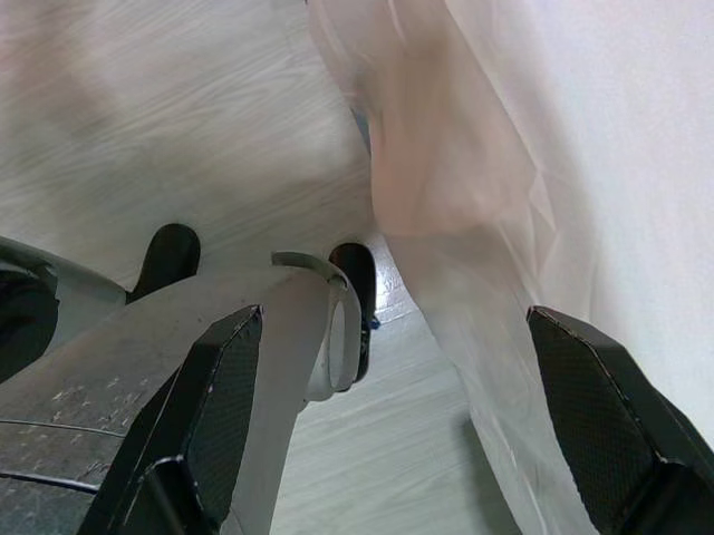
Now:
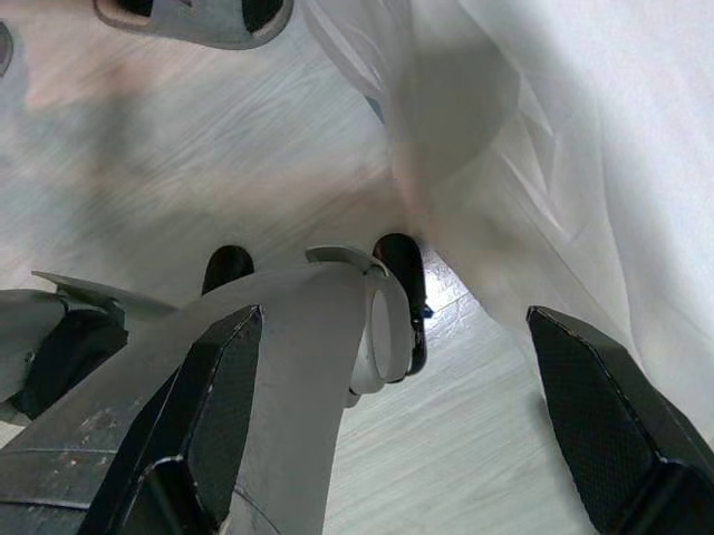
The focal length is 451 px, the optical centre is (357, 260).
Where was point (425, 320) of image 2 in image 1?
[371, 331]
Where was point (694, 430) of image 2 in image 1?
on the gripper
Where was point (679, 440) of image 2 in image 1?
on the gripper
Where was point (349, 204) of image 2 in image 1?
[314, 205]
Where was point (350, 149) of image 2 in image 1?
[324, 151]
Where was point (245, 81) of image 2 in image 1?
[226, 59]
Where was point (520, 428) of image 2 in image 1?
[442, 444]
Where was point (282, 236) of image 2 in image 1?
[240, 226]
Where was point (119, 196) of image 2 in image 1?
[65, 153]
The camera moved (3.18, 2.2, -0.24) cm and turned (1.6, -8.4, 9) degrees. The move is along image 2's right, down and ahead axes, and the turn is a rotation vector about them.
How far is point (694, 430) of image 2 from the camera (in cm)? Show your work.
In image 1: it moves with the camera, so can't triangulate
Depth ≈ 7.0 cm
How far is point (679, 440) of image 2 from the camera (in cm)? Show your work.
In image 1: it moves with the camera, so can't triangulate
Depth ≈ 6.8 cm
